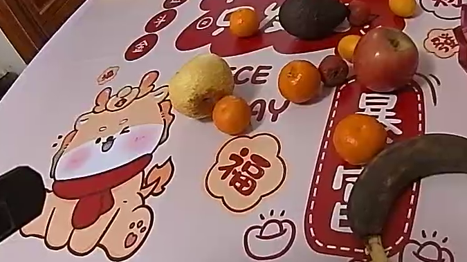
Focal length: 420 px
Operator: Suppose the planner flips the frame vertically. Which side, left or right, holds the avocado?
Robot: right
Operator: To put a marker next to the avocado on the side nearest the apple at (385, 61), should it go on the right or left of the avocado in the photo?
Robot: right
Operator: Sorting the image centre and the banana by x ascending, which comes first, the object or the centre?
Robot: the centre
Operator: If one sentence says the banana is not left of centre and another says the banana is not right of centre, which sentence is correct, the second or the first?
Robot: the first
